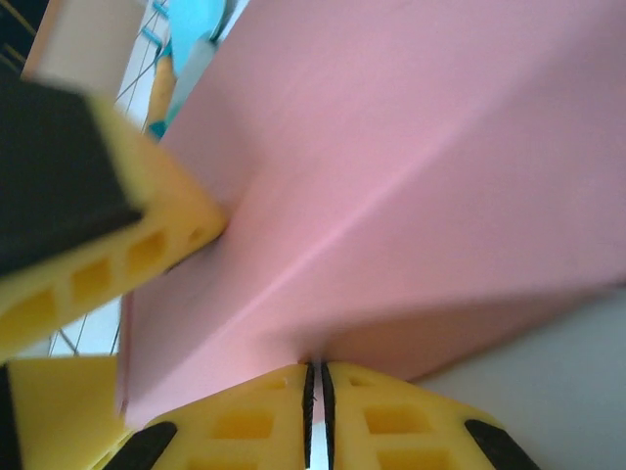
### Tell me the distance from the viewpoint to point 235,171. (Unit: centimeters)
9.8

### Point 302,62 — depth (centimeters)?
8.5

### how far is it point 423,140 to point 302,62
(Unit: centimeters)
4.4

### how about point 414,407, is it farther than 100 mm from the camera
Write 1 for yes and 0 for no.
0

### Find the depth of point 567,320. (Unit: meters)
0.076

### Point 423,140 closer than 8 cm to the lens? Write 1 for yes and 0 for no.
1

